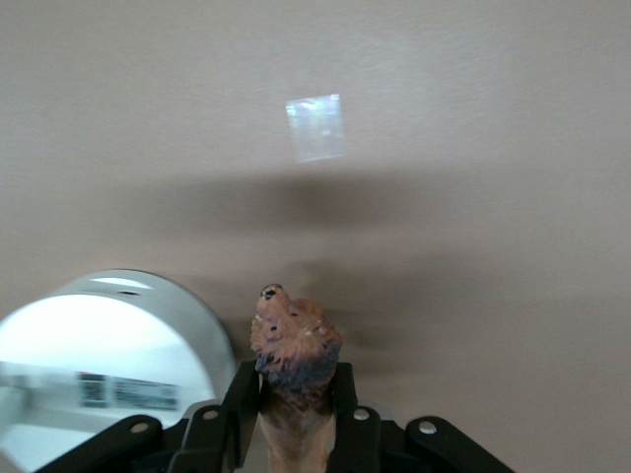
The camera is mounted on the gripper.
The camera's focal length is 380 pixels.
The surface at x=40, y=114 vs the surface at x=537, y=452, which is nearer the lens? The surface at x=40, y=114
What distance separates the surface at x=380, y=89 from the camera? About 18.2cm
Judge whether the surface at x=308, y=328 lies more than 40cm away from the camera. No
